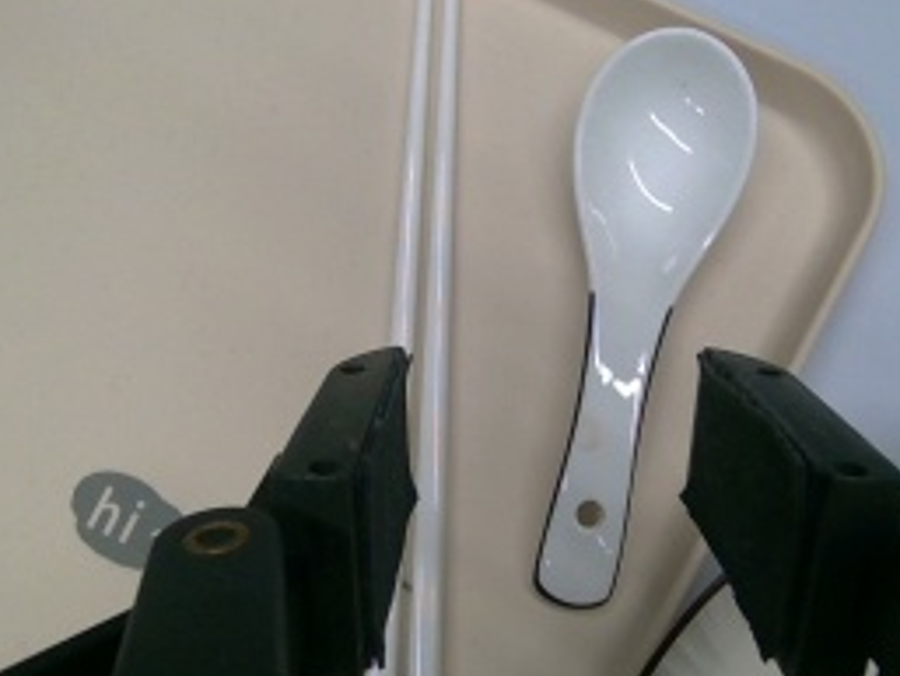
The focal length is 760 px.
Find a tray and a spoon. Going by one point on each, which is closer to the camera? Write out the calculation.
Tray: at (71, 148), depth ≈ 20.4 cm
Spoon: at (663, 138), depth ≈ 18.2 cm
Comparison: 18.2 < 20.4
Closer: spoon
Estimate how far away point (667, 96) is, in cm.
18.2
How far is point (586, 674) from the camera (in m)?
0.16
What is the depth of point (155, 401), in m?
0.18
